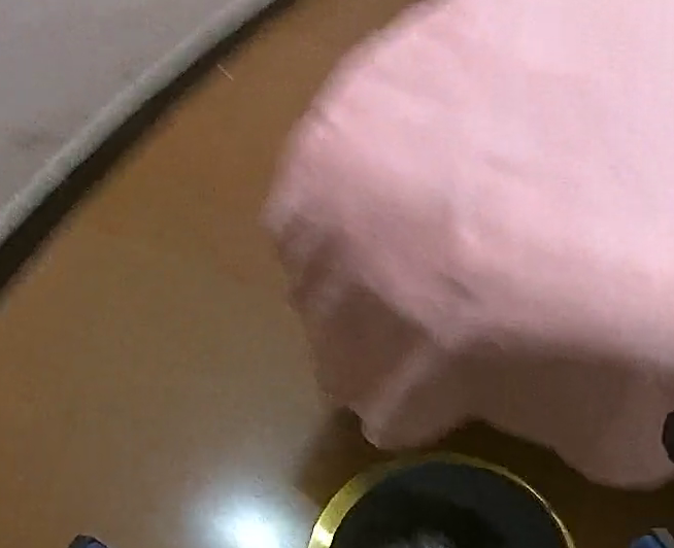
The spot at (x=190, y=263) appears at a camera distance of 101.3 cm.
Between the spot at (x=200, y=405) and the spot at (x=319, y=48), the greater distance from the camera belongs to the spot at (x=319, y=48).
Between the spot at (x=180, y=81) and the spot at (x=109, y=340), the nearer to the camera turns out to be the spot at (x=109, y=340).
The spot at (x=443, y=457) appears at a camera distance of 55.9 cm.
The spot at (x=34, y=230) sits 97.8 cm from the camera.
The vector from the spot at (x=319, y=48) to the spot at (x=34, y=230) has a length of 84.0 cm.
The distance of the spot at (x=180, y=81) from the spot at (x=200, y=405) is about 74.0 cm.
